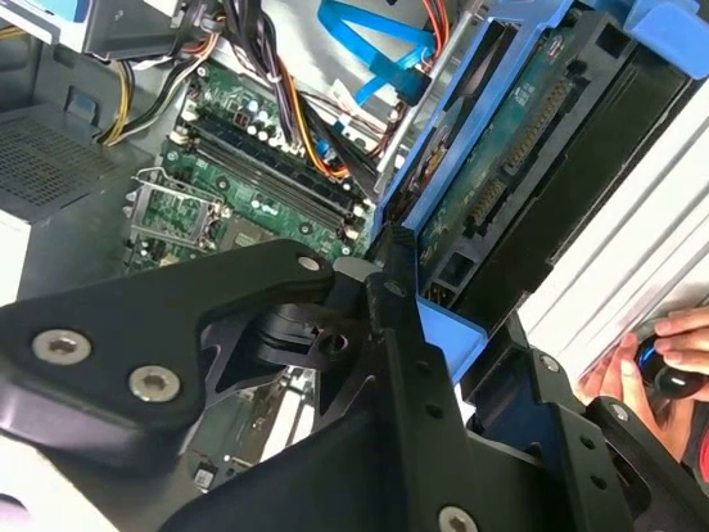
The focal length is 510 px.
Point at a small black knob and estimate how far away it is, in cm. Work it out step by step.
Pixel: (669, 382)
Endpoints: (638, 350), (691, 393)
Apparent span = sqrt((691 - 638)^2 + (393 - 350)^2) = 68 px
True span: about 5.8 cm
Distance from the camera = focal length * true span / apparent span = 510 * 5.8 / 68 = 43.5 cm
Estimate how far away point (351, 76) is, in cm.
38.8
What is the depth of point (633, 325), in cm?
49.1
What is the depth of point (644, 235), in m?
0.44
